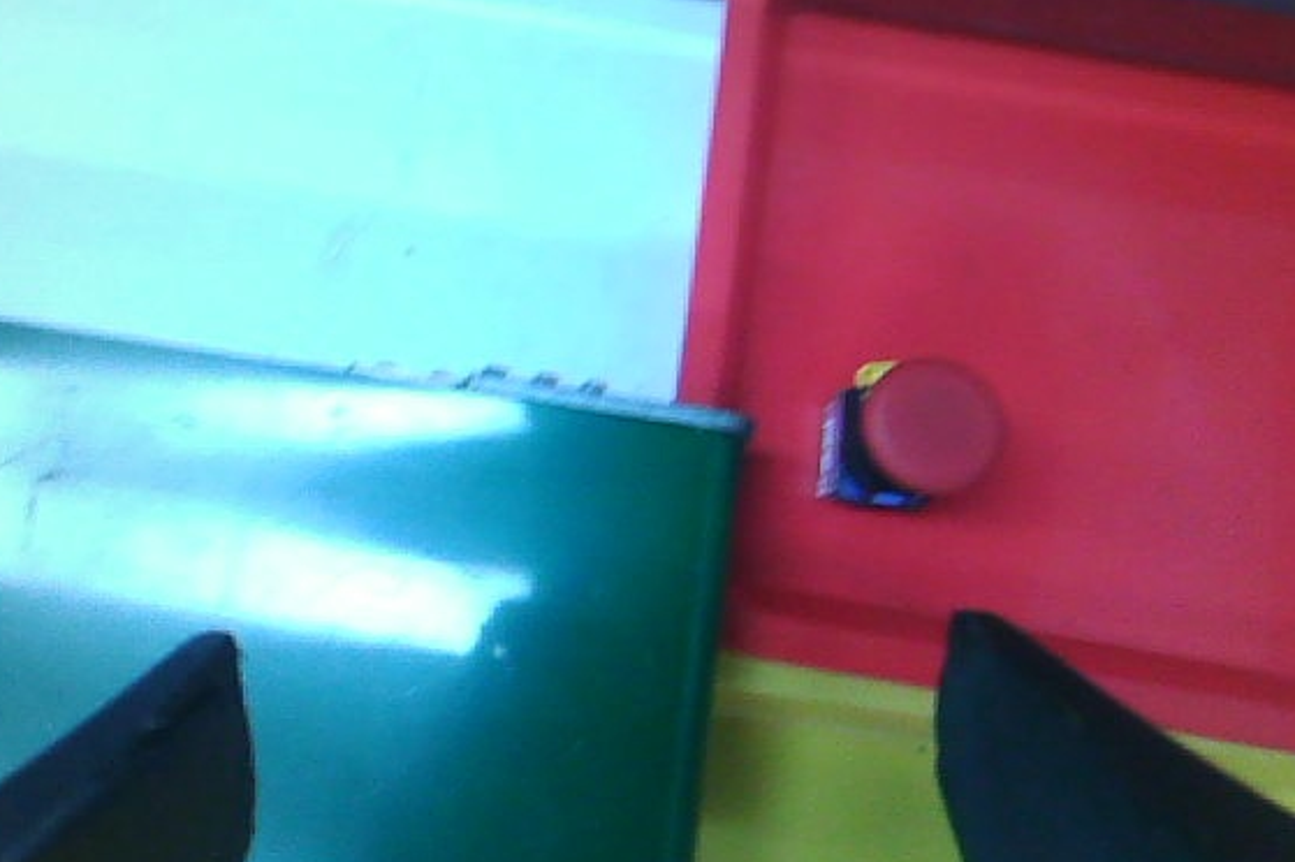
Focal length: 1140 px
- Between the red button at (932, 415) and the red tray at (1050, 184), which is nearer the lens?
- The red button.
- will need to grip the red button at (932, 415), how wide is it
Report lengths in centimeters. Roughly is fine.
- About 4 centimeters.
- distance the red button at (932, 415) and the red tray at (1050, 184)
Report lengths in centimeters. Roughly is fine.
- About 14 centimeters.
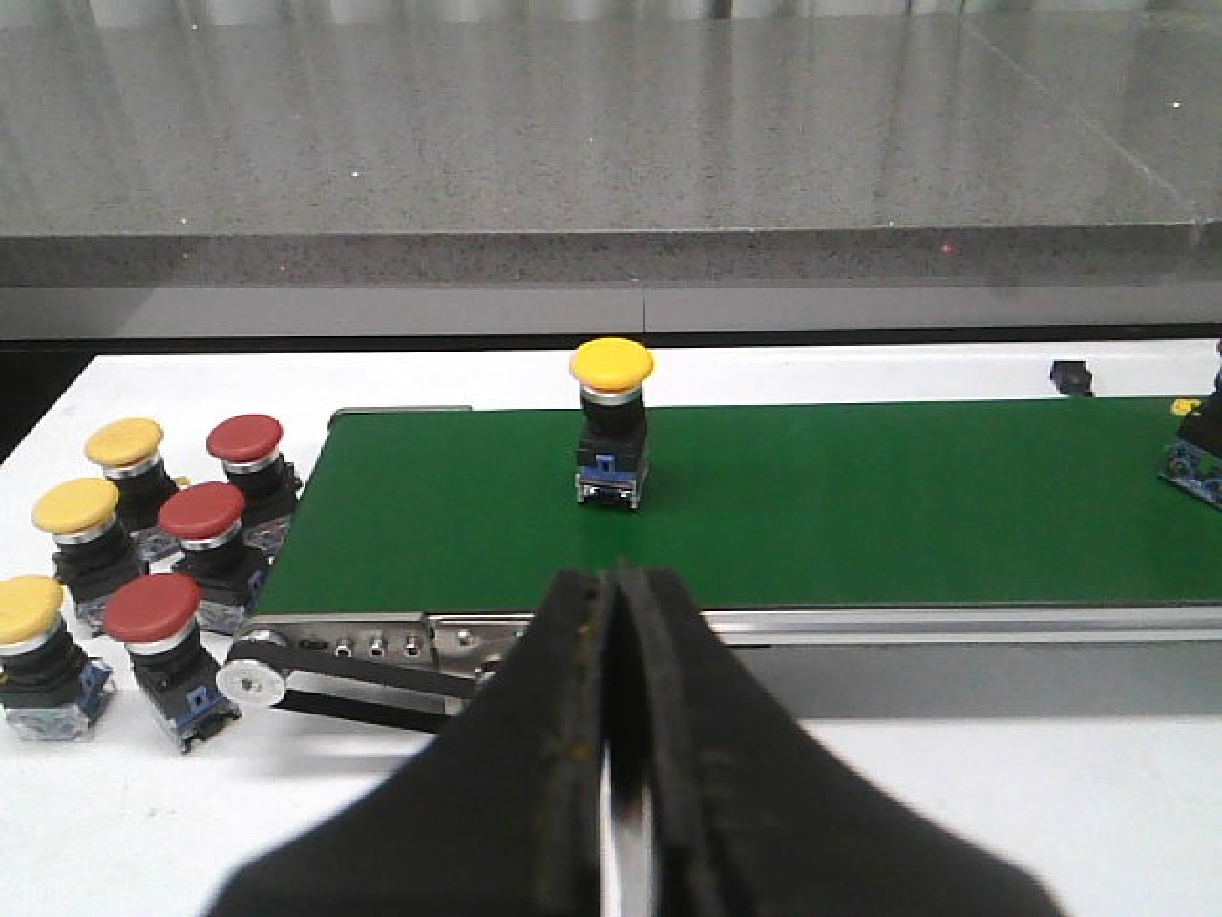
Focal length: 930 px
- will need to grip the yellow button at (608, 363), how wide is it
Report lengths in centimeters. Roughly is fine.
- About 4 centimeters.
